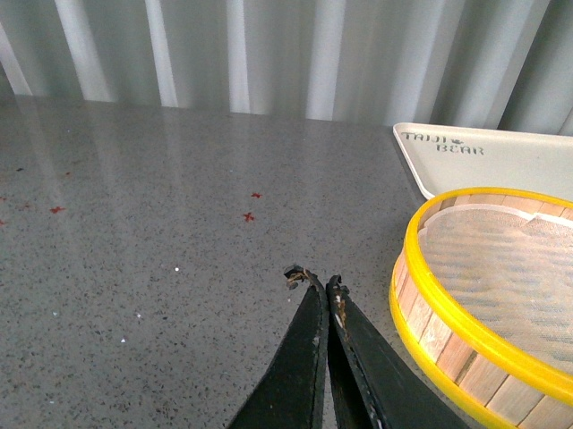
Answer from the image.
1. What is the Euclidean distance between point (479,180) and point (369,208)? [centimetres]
20.2 centimetres
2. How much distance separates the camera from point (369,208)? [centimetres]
44.4 centimetres, roughly.
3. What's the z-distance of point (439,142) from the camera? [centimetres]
It's about 64.2 centimetres away.
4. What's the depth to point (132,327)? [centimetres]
It's about 28.1 centimetres away.
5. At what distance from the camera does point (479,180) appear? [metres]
0.522 metres, roughly.
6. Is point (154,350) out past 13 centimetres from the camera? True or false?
true
